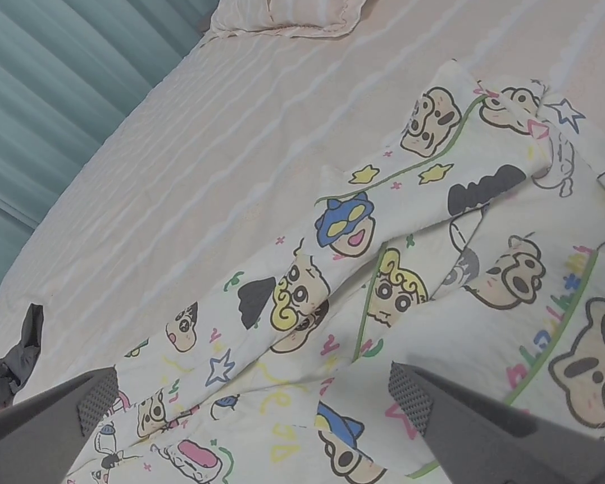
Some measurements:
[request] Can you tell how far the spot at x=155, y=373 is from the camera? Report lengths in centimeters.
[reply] about 22.0 cm
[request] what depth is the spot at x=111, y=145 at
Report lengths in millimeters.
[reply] about 848 mm
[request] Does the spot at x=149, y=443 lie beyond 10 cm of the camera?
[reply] yep
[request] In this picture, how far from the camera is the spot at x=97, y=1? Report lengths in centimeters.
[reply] about 83.9 cm
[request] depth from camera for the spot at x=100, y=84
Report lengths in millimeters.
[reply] about 1058 mm
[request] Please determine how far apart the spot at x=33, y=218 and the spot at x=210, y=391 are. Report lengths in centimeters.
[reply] about 175.5 cm
